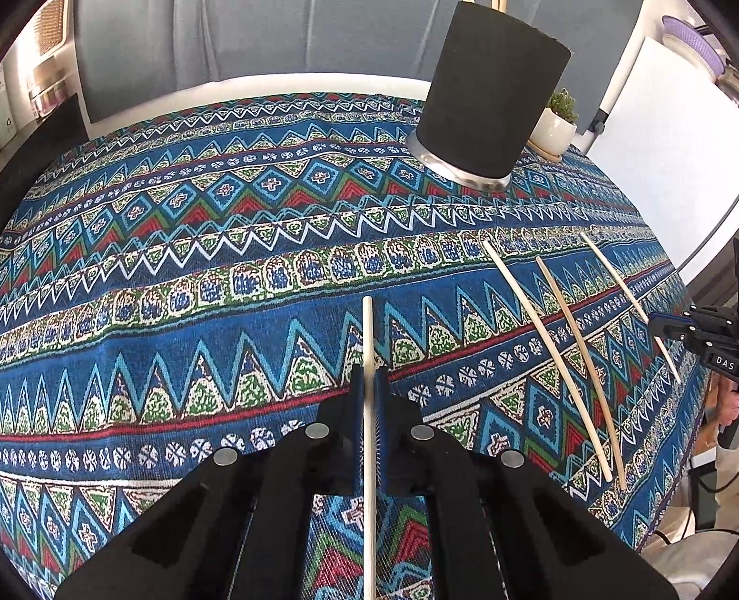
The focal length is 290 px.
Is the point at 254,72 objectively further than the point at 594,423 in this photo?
Yes

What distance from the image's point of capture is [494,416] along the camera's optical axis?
133mm

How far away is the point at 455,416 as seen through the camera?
13.0 cm

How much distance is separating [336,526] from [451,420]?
0.07m

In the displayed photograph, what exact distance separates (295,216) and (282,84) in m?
0.36

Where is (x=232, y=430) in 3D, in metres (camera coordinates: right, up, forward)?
(-0.059, -0.056, 0.107)

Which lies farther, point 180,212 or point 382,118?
point 382,118

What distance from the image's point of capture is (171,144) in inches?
8.29

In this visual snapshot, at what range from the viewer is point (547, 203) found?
0.863 ft

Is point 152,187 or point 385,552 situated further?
point 152,187

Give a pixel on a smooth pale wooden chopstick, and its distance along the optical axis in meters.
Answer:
(368,335), 0.142 meters

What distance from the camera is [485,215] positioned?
22.2 cm

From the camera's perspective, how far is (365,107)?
0.30 m

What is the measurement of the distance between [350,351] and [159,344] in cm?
9.9

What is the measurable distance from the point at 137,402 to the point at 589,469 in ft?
0.83

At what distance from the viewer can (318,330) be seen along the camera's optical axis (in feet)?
0.46

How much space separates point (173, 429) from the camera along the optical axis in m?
0.10

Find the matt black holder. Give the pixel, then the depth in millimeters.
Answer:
(487, 88), 170 millimeters

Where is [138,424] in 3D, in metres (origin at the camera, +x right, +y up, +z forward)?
(-0.107, -0.058, 0.095)
